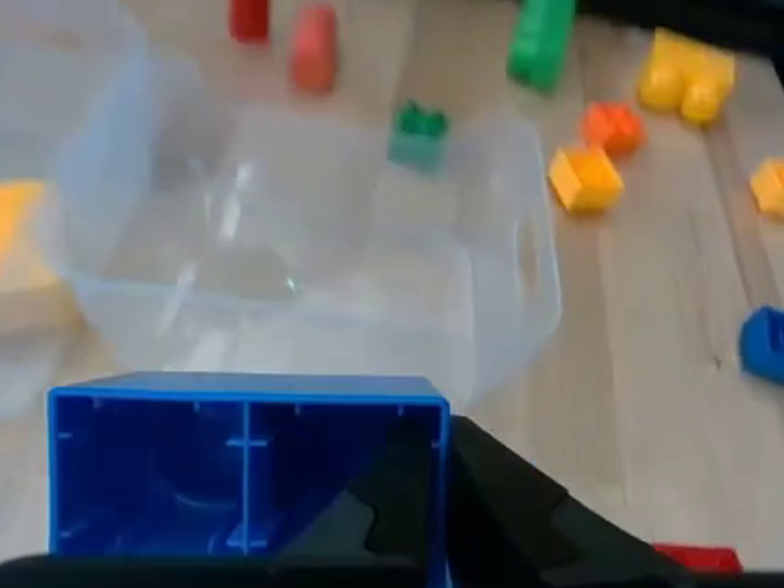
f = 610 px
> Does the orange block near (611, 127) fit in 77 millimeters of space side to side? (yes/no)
Yes
